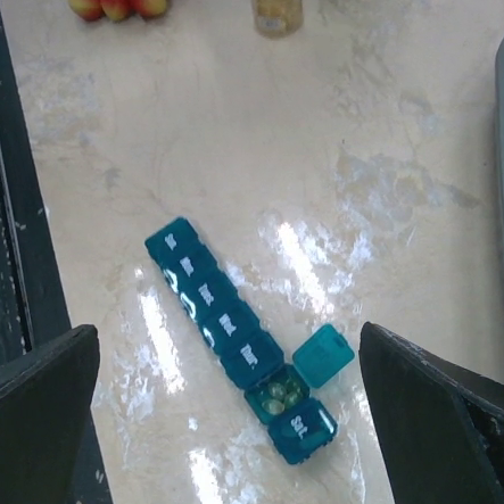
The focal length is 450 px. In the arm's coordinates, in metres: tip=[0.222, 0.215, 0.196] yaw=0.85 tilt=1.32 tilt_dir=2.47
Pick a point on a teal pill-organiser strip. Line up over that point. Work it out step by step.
Teal pill-organiser strip: pixel (299, 423)
Going straight down, the gripper lands at: (275, 411)
Offset right in the picture ≈ 0.016 m
Offset up in the picture ≈ -0.010 m
Picture right, in the arm's axes = (cos(yaw), sin(yaw)) = (cos(0.85), sin(0.85)) = (0.660, 0.751)
Picture up, in the arm's axes = (-sin(yaw), cos(yaw)) = (-0.751, 0.660)
Move = offset right * picture right + offset up * picture up = 0.016 * (0.660, 0.751) + (-0.010) * (-0.751, 0.660) = (0.018, 0.005) m
New position = tip + move = (0.222, 0.215) + (0.018, 0.005) = (0.240, 0.220) m
Length of the move = sqrt(0.018^2 + 0.005^2) = 0.019 m
Already lined up (within 0.02 m)? 0.019 < 0.02, so yes
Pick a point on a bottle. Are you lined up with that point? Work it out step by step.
Bottle: pixel (280, 17)
Going straight down, the gripper lands at: (275, 411)
Offset right in the picture ≈ 0.021 m
Offset up in the picture ≈ 0.364 m
Picture right, in the arm's axes = (cos(yaw), sin(yaw)) = (cos(0.85), sin(0.85)) = (0.660, 0.751)
Picture up, in the arm's axes = (-sin(yaw), cos(yaw)) = (-0.751, 0.660)
Move = offset right * picture right + offset up * picture up = 0.021 * (0.660, 0.751) + 0.364 * (-0.751, 0.660) = (-0.260, 0.256) m
New position = tip + move = (0.222, 0.215) + (-0.260, 0.256) = (-0.038, 0.471) m
Length of the move = sqrt((-0.260)^2 + 0.256^2) = 0.365 m
Lined up (within 0.02 m)? 0.365 >= 0.02, so no
